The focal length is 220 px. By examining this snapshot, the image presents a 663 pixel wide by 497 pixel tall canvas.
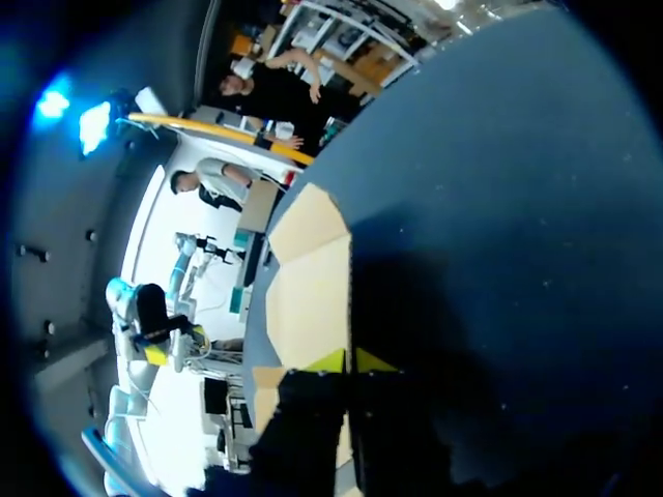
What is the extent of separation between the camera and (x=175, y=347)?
1182mm

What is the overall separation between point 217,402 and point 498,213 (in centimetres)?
218.2

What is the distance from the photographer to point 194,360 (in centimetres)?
134.6

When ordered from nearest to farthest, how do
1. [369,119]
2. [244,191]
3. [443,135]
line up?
1. [443,135]
2. [369,119]
3. [244,191]

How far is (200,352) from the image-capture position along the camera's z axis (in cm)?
145.1

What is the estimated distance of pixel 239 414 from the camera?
2138mm

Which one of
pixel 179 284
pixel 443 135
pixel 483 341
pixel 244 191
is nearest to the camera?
pixel 483 341

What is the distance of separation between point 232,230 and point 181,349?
2.036m

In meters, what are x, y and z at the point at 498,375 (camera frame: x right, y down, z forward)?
(0.067, 0.048, 0.069)

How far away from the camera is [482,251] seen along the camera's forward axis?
95mm

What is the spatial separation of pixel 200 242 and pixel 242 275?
436mm

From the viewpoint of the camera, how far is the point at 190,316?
1.552 metres

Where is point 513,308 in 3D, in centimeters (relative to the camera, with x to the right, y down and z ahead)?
(7.4, 1.9, 7.4)

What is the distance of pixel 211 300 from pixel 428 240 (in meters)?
3.264

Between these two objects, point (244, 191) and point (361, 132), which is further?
point (244, 191)

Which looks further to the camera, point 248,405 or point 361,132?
point 248,405

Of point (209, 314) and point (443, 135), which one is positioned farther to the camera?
point (209, 314)

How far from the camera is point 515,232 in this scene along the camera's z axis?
8.0 centimetres

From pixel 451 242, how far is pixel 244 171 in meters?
1.774

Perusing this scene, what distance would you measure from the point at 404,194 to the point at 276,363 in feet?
1.062

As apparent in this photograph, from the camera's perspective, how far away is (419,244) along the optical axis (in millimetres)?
135

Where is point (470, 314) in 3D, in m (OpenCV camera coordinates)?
(0.061, 0.024, 0.092)

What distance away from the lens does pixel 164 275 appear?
2.302 m
